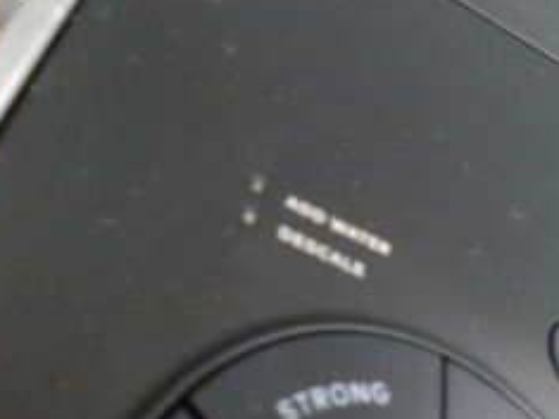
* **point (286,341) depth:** 7.7 cm
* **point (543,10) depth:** 14.7 cm
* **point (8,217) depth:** 7.0 cm
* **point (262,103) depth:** 9.4 cm
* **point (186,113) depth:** 8.7 cm
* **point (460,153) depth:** 10.9 cm
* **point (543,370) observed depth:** 9.4 cm
